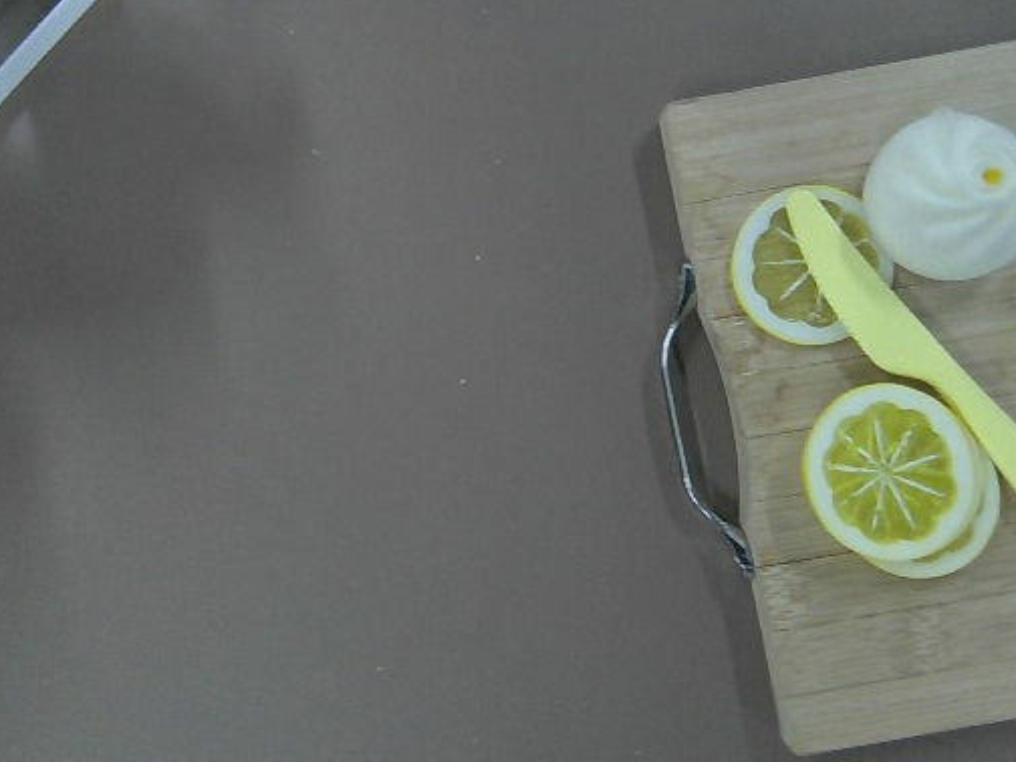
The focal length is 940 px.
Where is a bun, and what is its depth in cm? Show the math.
Location: (954, 194)
Opposite edges: (916, 119), (992, 271)
Size in pixels = sqrt((992 - 916)^2 + (271 - 119)^2) = 170 px
True size: about 5.8 cm
Depth = focal length * true size / size in pixels = 940 * 5.8 / 170 = 32.1 cm
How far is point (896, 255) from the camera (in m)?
0.329
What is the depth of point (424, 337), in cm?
36.5
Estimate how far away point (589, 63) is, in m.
0.378
